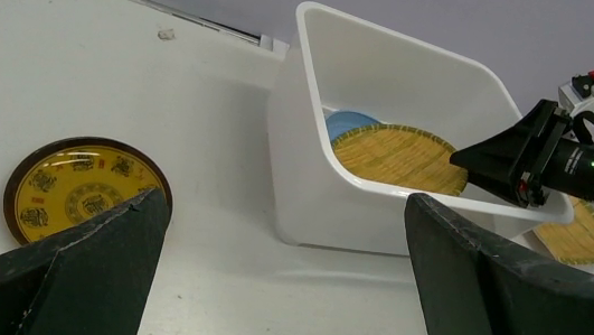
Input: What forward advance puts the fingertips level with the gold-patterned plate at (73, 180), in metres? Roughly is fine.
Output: 0.17 metres
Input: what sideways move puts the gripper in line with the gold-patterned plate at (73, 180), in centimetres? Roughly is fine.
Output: 22 centimetres left
